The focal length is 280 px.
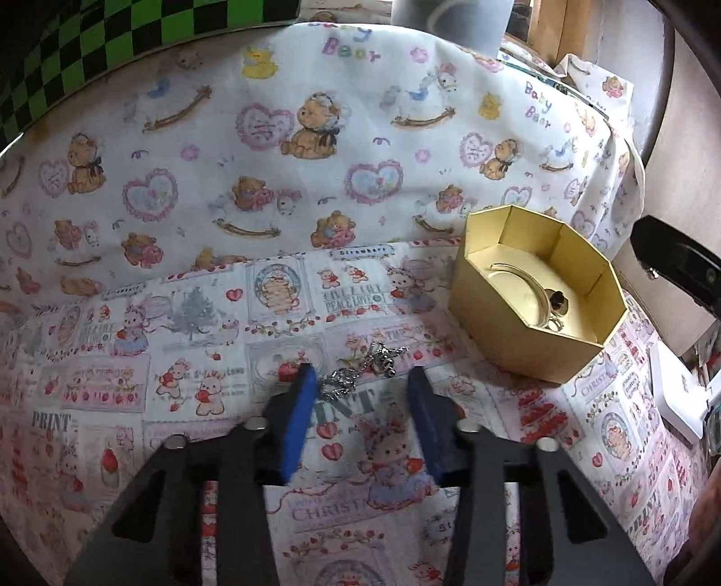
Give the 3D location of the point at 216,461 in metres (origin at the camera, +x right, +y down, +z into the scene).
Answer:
(-0.040, 0.045, 0.060)

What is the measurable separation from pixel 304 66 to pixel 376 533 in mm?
205

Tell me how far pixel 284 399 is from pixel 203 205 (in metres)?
0.117

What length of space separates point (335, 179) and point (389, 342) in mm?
96

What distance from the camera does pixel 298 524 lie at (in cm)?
8.4

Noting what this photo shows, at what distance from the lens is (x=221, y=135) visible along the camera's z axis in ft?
0.350

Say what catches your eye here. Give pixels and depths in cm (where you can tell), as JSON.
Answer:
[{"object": "silver chain", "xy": [356, 374]}, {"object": "box", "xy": [536, 289], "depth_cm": 17.4}, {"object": "printed cloth", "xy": [135, 361], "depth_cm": 11.5}]

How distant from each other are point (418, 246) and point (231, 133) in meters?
0.145

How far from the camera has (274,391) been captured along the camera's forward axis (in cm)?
12.2

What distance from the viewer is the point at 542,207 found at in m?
0.210

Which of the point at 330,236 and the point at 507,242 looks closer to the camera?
the point at 330,236

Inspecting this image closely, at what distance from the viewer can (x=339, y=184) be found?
0.150m

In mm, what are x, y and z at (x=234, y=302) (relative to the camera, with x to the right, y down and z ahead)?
(-73, 1, 150)

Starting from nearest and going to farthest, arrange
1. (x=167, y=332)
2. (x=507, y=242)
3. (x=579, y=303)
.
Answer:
(x=167, y=332) < (x=579, y=303) < (x=507, y=242)

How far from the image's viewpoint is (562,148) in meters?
0.150

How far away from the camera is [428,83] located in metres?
0.111

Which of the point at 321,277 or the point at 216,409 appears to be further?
the point at 321,277

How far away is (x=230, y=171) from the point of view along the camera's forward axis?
0.406 feet
